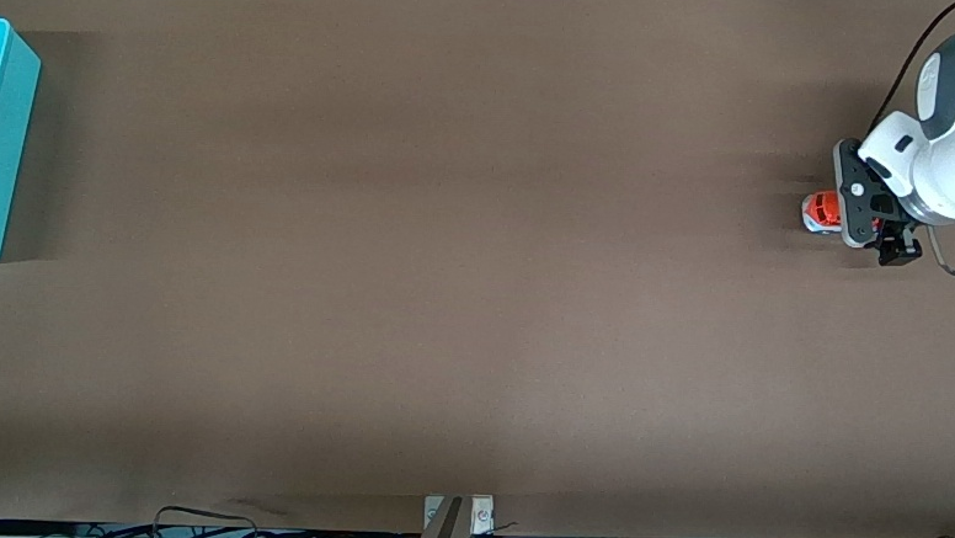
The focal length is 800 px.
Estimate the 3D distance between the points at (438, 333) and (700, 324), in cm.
33.7
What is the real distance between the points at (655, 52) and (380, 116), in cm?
40.3
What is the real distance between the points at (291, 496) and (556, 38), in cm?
69.8
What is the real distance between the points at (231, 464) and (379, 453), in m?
0.180
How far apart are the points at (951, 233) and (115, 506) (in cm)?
111.9
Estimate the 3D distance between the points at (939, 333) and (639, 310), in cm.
38.5
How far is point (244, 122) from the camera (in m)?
1.120
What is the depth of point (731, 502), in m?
0.965
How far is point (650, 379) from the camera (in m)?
1.010
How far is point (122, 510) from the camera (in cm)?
96.1
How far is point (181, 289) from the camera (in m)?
1.044
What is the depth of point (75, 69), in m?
1.147
